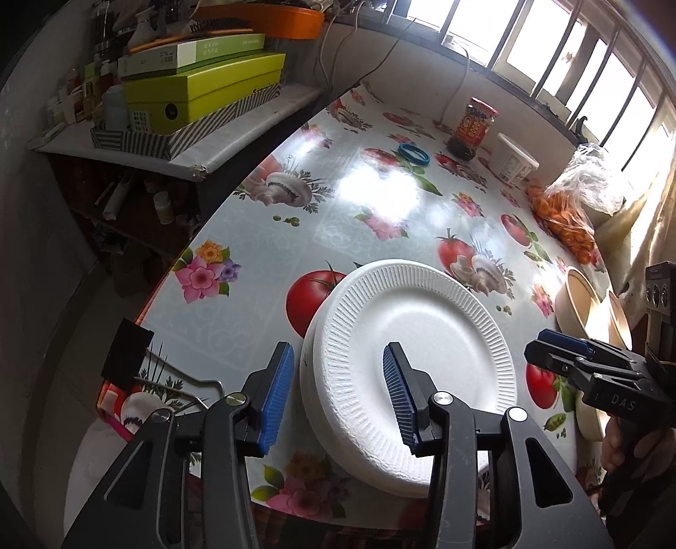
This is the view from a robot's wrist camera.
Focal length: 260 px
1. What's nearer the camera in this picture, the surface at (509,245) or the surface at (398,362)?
surface at (398,362)
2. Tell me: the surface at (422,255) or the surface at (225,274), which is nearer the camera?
surface at (225,274)
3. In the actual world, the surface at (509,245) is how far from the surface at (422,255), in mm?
180
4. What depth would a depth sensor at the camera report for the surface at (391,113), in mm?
508
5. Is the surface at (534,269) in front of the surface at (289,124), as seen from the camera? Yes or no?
Yes.
